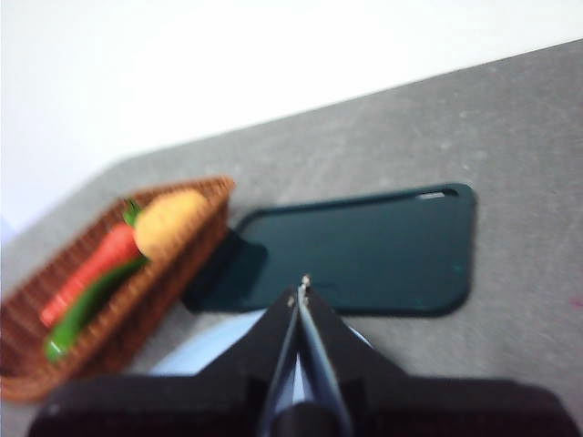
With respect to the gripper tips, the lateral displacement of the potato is 139 mm to the left.
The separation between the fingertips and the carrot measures 406 mm.
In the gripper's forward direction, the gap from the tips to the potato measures 302 mm.
